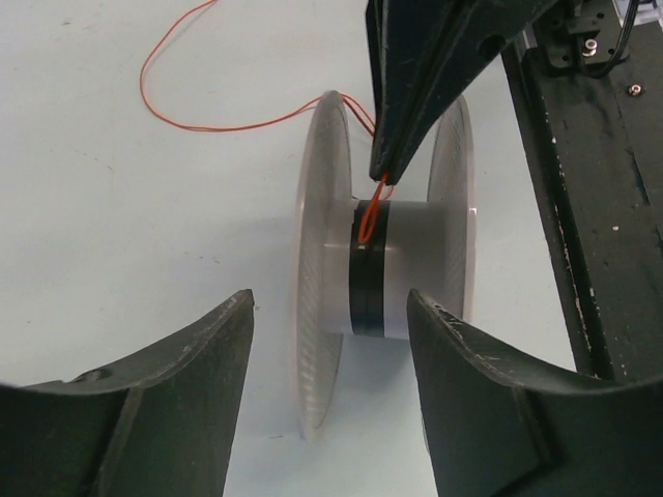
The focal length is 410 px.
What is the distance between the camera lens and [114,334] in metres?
0.357

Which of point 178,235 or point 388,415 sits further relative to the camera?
point 178,235

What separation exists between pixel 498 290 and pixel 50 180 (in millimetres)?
446

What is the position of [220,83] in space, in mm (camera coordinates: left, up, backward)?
(119, 175, -418)

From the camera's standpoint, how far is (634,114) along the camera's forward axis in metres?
0.349

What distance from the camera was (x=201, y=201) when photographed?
1.257 ft

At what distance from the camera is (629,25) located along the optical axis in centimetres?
36.2

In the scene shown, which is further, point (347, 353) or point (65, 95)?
point (65, 95)

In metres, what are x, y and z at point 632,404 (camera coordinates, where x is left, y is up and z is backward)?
(-0.031, -0.016, -0.042)

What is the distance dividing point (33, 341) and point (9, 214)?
137mm

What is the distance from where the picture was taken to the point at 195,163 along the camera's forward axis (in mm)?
395

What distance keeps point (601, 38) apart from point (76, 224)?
1.728 feet

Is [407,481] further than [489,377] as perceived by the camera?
Yes

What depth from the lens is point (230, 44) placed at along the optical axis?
431 millimetres

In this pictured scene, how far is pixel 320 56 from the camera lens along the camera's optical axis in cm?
41.2

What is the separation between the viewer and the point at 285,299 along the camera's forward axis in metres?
0.347

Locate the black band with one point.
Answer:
(364, 300)

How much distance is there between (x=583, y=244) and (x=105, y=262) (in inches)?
16.66
